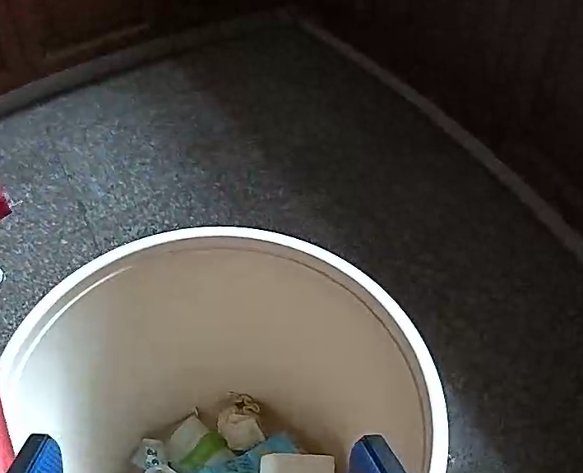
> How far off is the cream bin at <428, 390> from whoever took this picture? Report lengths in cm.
23.8
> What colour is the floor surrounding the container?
The floor is dark grey with lighter speckles.
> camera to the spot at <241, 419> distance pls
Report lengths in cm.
43.5
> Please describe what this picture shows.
The picture shows a view down into a round, cream-coloured bin with assorted small items at the bottom, standing on a speckled grey floor.
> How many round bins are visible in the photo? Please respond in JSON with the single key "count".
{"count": 1}
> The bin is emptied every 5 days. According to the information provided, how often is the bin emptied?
The bin is emptied every 5 days.
